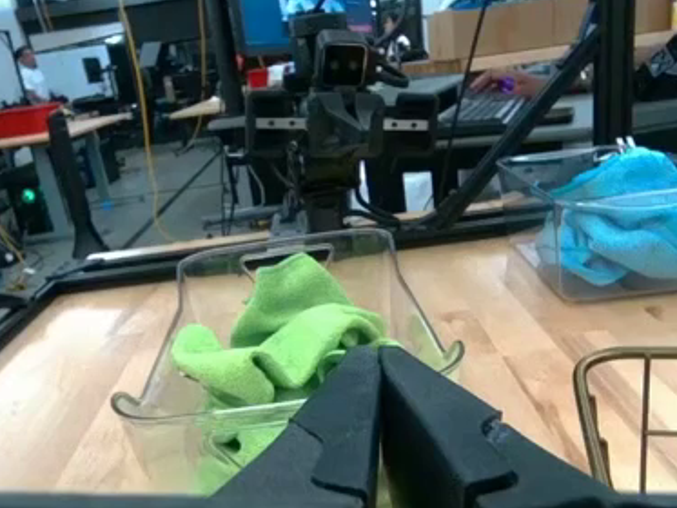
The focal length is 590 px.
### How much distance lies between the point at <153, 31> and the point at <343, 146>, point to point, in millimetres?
Approximately 5187 millimetres.

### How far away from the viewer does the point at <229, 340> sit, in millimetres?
Approximately 473 millimetres.

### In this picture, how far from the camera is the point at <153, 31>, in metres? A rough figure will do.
Approximately 5.13 metres.

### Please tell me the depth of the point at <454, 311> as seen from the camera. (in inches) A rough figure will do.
Approximately 23 inches.

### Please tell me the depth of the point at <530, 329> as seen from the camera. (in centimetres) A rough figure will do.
Approximately 52 centimetres.

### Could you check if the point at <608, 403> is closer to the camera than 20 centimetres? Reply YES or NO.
NO.

